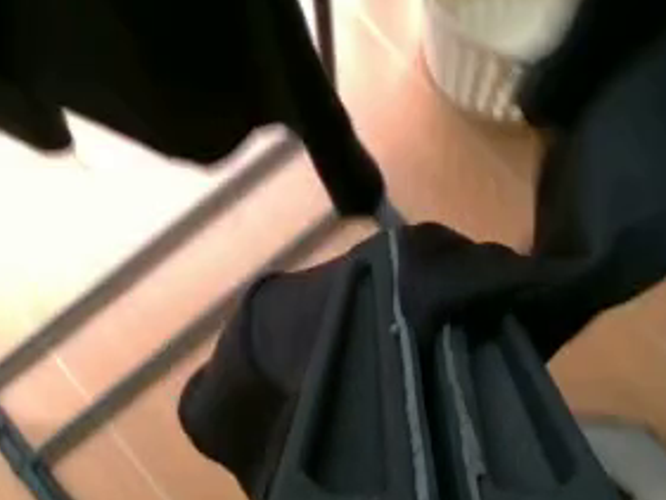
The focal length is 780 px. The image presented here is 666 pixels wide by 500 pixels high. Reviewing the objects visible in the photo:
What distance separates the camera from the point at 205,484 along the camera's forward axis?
1.315 m

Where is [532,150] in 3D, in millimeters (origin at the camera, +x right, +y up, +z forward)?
(369, 183, 1419)

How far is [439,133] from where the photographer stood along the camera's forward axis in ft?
4.726

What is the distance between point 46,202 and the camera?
4.791ft

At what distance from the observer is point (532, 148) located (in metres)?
1.420

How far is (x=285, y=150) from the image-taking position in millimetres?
1466

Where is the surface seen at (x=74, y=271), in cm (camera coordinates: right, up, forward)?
(-47.2, -4.1, 141.7)

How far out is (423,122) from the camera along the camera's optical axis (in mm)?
1449

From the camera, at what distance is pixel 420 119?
1449mm

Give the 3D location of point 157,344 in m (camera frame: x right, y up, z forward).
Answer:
(-0.314, -0.172, 1.382)

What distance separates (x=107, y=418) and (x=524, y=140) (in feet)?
2.978

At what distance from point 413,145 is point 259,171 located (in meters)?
0.292

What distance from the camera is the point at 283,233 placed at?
1420 millimetres

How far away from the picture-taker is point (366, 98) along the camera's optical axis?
146.6cm
